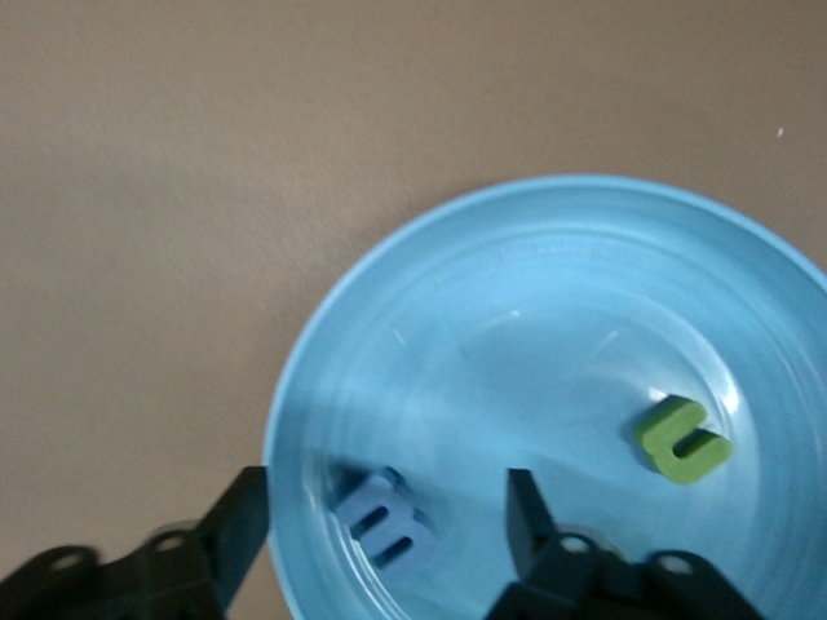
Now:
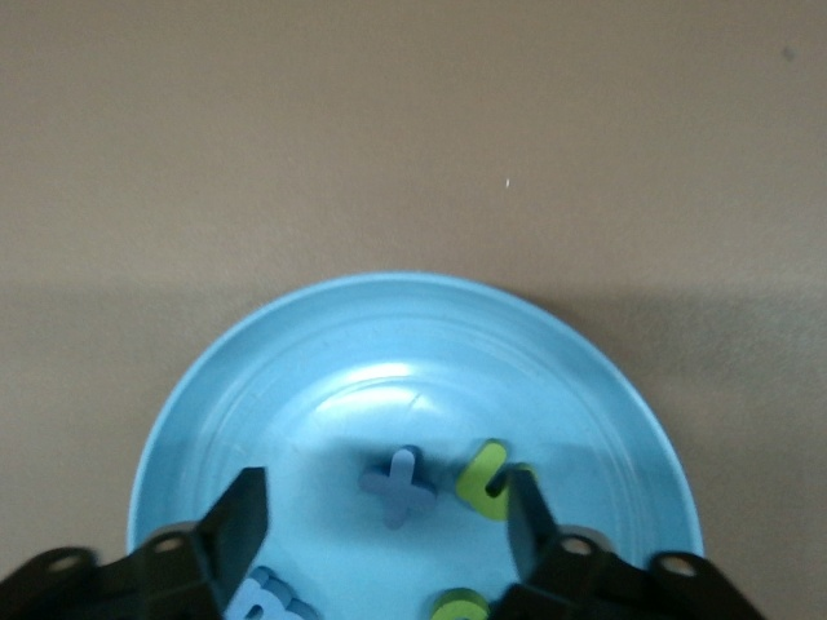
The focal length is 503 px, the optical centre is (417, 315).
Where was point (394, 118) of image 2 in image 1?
[677, 22]
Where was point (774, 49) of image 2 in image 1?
out of view
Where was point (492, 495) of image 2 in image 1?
[679, 456]
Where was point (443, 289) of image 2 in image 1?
[710, 223]
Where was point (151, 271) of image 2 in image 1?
[346, 115]
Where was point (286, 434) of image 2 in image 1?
[462, 335]
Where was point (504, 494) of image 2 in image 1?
[691, 458]
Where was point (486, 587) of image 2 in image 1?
[632, 549]
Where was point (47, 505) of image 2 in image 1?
[156, 342]
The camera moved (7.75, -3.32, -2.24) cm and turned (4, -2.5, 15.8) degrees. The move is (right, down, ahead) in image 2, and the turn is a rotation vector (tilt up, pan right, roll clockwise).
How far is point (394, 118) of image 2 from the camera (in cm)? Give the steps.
In image 1: (677, 22)
Lens distortion: small
Corrected for the turn = (677, 22) rotated by (-4, 2.5, -15.8) degrees = (610, 1)
Disparity in x = 610 - 394 = 216 px
Pixels from centre = 610 - 417 = 193 px
Depth = (focal length * move right - pixels from centre * move ahead) / disparity = (503 * 7.75 - 193 * (-2.24)) / 216 = (3898.25 - (-432.32)) / 216 = 4330.57 / 216 = 20.0 cm
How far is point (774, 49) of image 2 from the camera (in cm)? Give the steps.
In image 1: out of view, so can't triangulate
Depth by eye: about 18.2 cm
